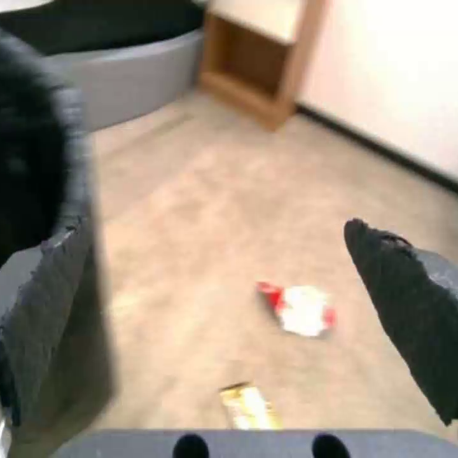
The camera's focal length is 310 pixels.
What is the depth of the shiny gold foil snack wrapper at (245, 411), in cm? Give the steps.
Physical size ≈ 7.5 cm
Endpoints: (229, 419), (267, 402)
Size in pixels = √((267 − 229)² + (419 − 402)²) = 42 px
Depth = focal length × physical size / size in pixels = 310 × 7.5 / 42 = 55.4 cm
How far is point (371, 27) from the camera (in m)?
1.274
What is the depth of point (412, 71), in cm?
125.2
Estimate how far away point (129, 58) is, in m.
1.020
